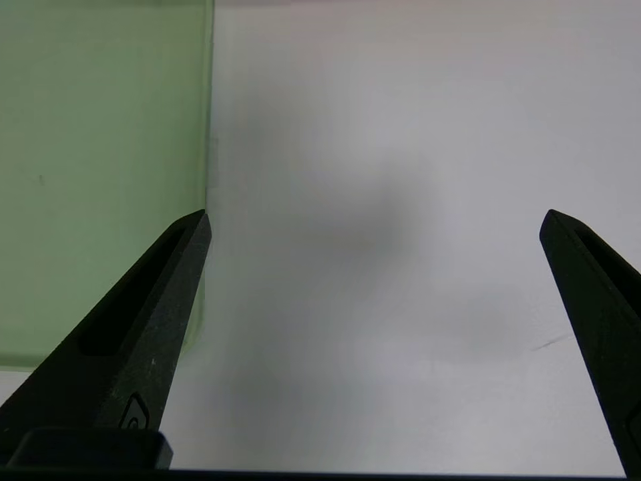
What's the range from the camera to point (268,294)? 25.7 centimetres.
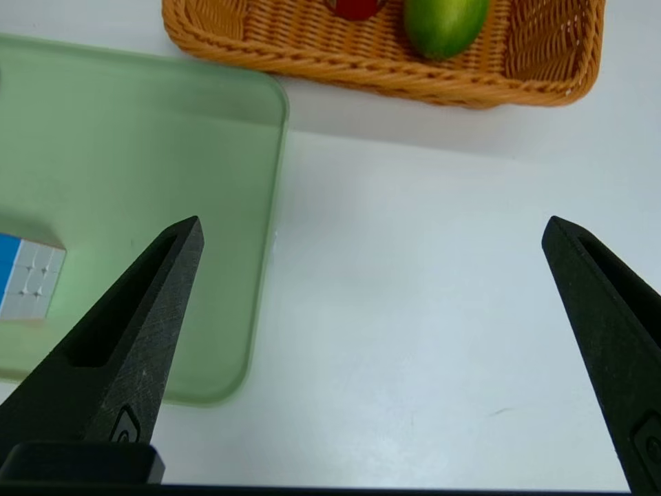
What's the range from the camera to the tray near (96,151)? 36.2 centimetres.
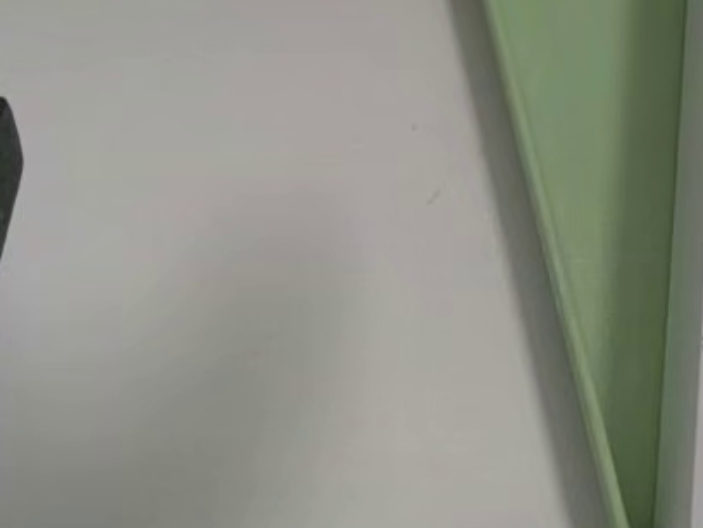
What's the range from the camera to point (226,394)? 26.6 centimetres.
